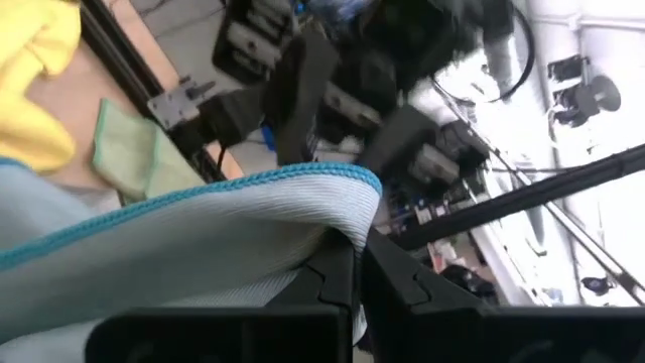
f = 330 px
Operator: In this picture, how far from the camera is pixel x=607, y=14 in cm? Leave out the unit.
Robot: 242.1
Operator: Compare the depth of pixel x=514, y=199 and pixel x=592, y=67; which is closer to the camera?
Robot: pixel x=514, y=199
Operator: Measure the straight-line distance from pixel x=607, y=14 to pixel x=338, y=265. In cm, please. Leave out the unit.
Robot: 340.8
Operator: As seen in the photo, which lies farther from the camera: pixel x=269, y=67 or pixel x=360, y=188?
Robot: pixel x=269, y=67
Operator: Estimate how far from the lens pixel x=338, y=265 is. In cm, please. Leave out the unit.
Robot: 7.5
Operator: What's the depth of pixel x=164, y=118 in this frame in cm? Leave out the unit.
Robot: 54.5
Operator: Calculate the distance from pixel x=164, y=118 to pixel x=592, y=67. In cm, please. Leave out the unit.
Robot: 341.3
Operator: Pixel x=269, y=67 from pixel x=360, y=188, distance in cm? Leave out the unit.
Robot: 12.8
